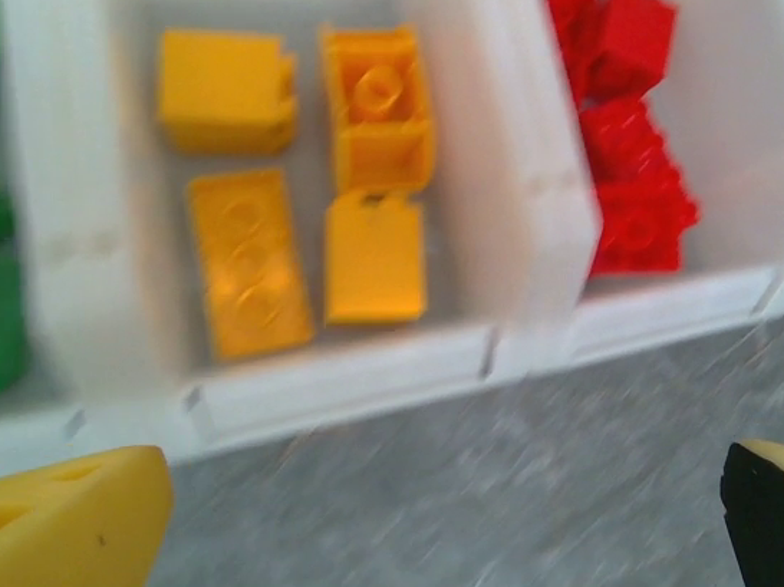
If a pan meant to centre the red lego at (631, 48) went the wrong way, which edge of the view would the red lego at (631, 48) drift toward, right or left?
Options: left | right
right
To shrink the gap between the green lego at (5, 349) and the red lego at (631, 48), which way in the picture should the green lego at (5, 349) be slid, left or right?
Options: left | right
right
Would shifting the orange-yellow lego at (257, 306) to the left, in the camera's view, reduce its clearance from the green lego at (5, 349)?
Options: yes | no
yes
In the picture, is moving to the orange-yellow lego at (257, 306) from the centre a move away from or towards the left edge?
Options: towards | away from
towards
